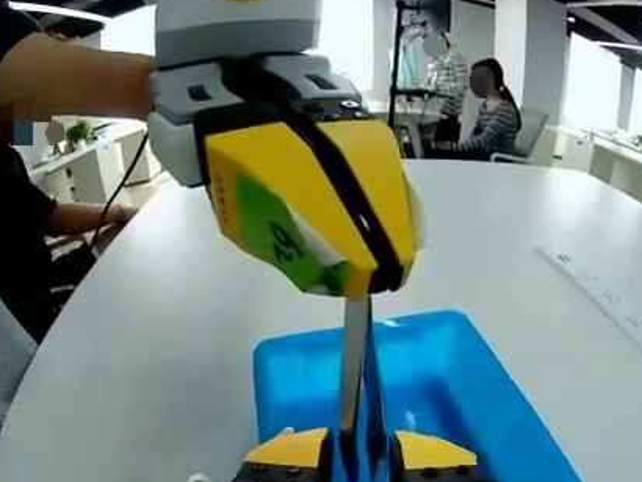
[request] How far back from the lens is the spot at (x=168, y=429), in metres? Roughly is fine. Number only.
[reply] 0.17
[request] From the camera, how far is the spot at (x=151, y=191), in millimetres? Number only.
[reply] 3345
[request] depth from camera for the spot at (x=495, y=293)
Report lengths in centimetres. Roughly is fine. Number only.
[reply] 27
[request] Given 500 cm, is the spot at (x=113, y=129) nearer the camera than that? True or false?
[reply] True
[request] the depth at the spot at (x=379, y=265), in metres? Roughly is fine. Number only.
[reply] 0.06
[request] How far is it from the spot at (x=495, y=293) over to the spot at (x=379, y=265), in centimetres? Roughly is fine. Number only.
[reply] 26
